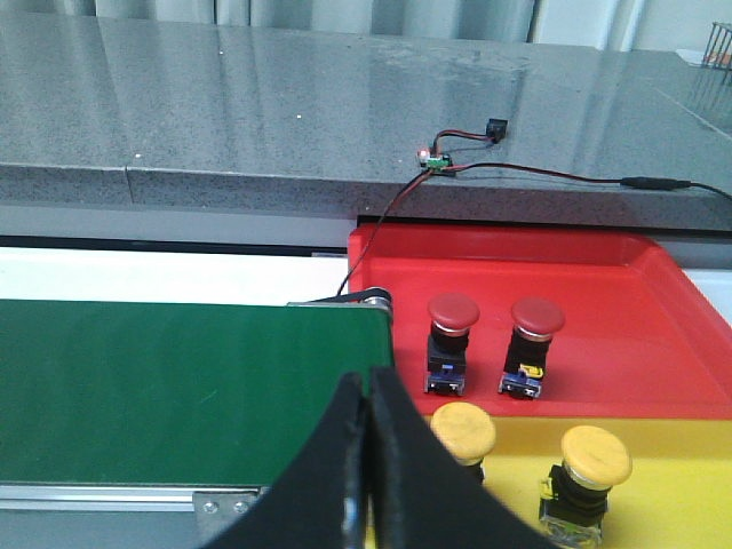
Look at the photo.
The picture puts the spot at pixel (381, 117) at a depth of 693 millimetres.
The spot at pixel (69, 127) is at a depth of 601 millimetres.
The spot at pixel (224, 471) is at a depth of 302 millimetres.
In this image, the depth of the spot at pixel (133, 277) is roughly 555 millimetres.
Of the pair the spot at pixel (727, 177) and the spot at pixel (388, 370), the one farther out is the spot at pixel (727, 177).
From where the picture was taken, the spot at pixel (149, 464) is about 302 millimetres away.
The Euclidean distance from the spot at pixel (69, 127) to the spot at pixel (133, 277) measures 185 millimetres.
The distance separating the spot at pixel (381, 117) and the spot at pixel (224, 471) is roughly 496 millimetres.
